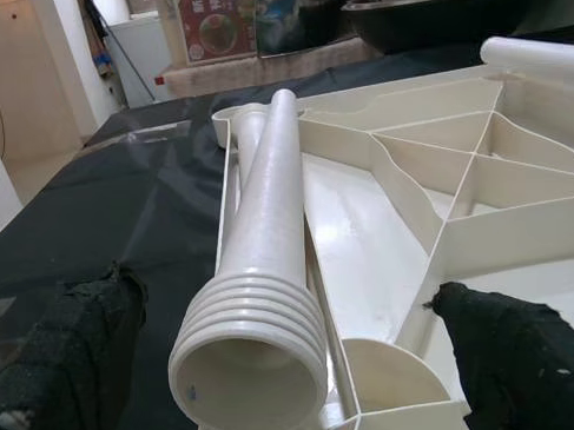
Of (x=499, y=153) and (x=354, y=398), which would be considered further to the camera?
(x=499, y=153)

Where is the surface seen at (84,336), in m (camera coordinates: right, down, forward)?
(-0.031, 0.019, 0.072)

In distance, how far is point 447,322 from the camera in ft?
0.328

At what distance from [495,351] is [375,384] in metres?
0.083

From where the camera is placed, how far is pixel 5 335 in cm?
27.7

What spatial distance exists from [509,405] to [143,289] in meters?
0.073

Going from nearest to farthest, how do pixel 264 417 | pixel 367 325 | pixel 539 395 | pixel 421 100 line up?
pixel 539 395
pixel 264 417
pixel 367 325
pixel 421 100

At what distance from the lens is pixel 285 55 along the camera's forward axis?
3.758 ft

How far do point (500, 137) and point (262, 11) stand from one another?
0.867 metres

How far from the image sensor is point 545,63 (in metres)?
0.411

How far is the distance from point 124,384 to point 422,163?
29.4 cm

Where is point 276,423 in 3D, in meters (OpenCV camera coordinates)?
(-0.003, 0.058, 0.132)

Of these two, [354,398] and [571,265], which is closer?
[354,398]

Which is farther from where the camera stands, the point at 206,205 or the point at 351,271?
the point at 206,205

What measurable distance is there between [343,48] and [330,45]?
3.4cm

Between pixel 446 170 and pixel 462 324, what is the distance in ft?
0.832

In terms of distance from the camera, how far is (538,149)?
0.336 m

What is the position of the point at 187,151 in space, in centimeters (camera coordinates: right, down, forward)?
(-10.9, -6.9, 53.3)

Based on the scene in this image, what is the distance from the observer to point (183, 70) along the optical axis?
117.0cm

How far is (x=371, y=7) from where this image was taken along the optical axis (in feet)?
2.783

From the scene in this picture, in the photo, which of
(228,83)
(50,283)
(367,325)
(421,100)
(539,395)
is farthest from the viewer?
(228,83)

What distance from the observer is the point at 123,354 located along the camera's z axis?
0.086 metres

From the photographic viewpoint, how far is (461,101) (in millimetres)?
479
